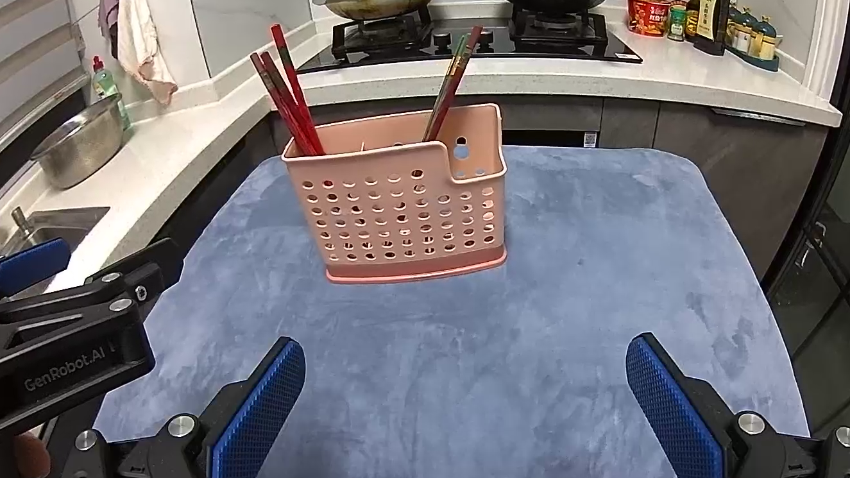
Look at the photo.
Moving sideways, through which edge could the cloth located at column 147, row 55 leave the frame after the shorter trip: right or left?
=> left
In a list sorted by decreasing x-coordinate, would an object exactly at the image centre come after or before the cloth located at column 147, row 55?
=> before
